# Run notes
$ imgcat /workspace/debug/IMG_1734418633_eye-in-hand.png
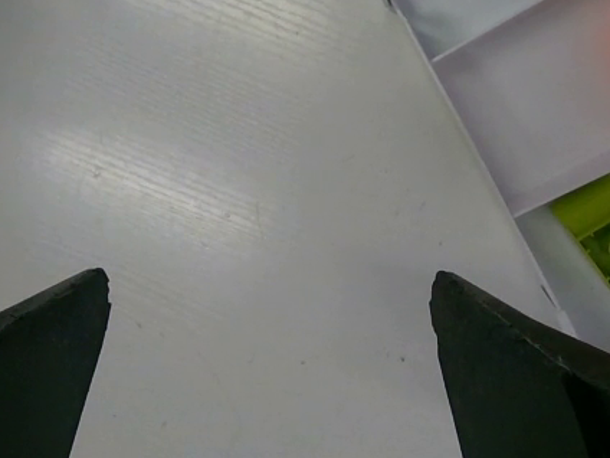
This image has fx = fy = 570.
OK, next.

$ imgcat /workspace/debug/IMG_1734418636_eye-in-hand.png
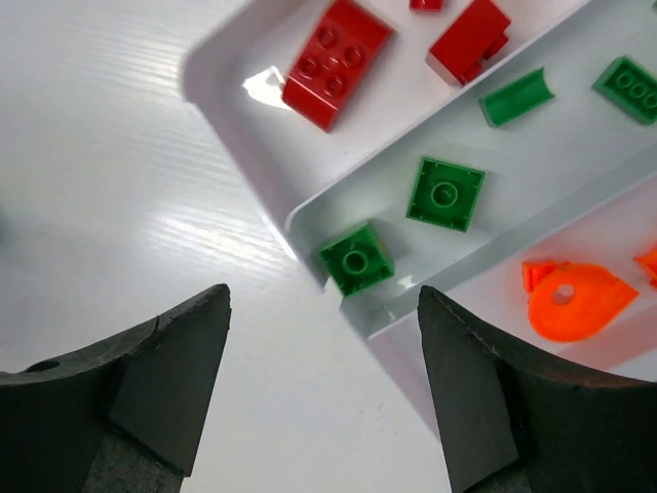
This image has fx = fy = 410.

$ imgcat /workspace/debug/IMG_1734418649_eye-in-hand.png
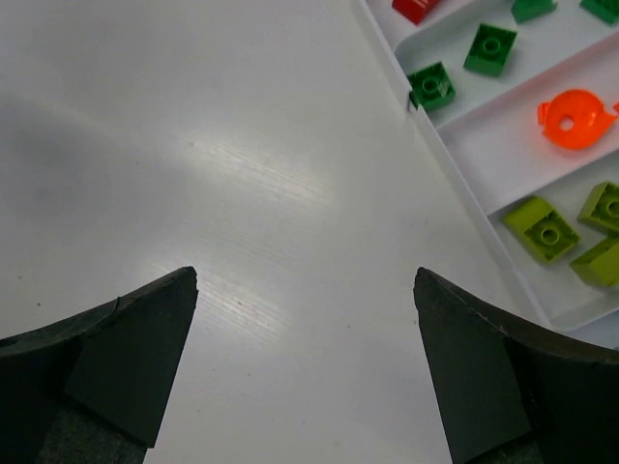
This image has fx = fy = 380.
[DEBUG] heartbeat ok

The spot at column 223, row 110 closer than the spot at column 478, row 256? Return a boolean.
false
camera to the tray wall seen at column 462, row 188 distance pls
~12.1 inches
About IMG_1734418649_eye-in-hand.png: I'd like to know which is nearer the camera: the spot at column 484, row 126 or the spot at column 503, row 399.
the spot at column 503, row 399
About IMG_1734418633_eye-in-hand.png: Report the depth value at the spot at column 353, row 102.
~11.8 inches
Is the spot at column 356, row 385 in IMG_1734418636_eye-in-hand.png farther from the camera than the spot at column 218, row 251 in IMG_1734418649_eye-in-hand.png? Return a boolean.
false
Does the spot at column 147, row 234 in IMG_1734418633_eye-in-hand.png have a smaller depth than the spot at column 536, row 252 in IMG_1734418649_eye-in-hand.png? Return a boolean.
false
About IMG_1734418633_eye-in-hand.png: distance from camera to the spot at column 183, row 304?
~13.6 inches
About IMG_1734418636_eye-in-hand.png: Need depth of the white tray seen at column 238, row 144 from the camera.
~8.6 inches
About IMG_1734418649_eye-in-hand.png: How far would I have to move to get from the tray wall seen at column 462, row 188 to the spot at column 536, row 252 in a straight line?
~2.9 inches
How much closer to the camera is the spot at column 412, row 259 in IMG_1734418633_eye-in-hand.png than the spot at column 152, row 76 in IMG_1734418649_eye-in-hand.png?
3.6 inches
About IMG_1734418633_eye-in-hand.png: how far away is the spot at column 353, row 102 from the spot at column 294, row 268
~3.9 inches
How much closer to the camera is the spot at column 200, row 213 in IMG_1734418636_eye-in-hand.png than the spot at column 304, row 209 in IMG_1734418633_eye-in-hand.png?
2.4 inches
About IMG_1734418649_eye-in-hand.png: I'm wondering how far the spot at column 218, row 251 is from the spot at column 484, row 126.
~10.6 inches
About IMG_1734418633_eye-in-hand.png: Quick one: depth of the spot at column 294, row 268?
~12.8 inches
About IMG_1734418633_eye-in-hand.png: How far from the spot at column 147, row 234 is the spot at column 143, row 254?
~0.5 inches
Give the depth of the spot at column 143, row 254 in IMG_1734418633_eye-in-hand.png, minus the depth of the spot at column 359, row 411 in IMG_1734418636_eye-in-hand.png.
2.6 inches
